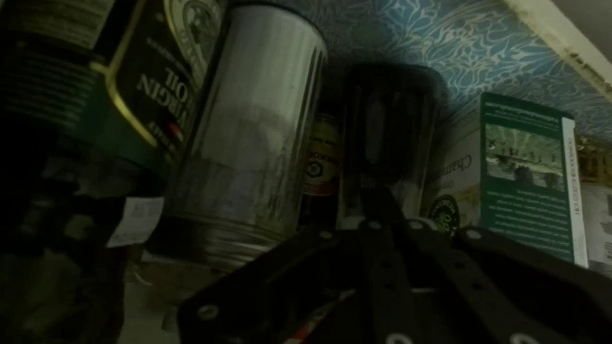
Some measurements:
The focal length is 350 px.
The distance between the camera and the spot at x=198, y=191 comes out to one hundred fifty-three millimetres.
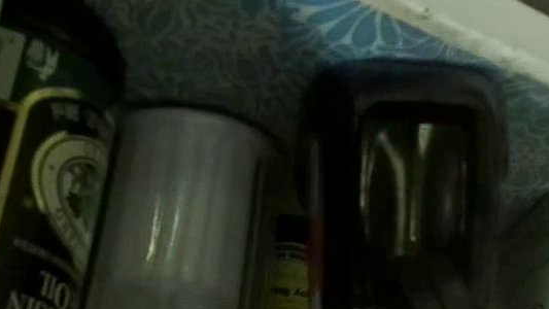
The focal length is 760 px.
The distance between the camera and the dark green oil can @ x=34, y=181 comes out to one hundred seventy-nine millimetres.
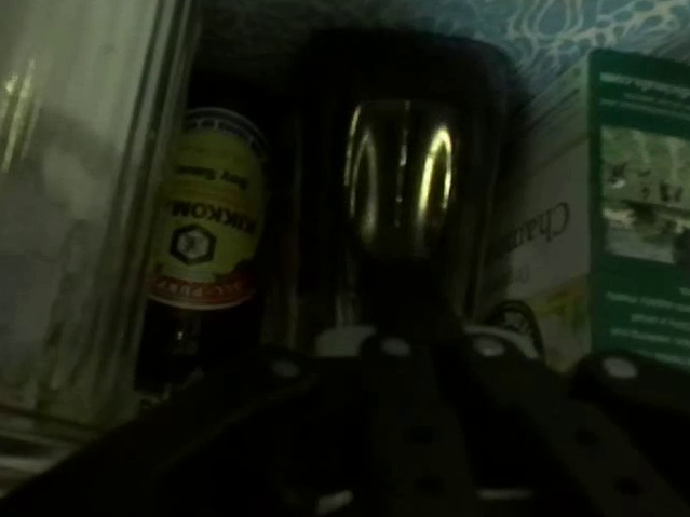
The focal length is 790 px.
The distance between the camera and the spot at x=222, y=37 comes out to two hundred twenty-four millimetres.
